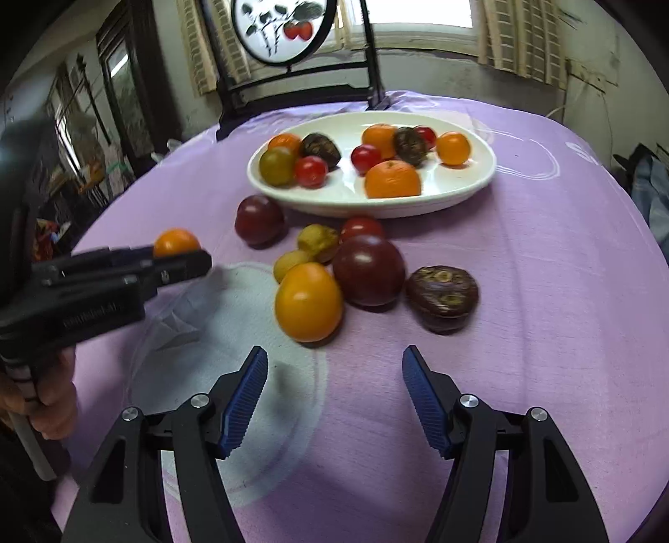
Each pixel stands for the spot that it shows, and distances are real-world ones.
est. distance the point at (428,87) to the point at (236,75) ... 854mm
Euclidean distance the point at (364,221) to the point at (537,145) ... 330mm
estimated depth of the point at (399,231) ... 189mm
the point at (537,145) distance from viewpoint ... 249mm
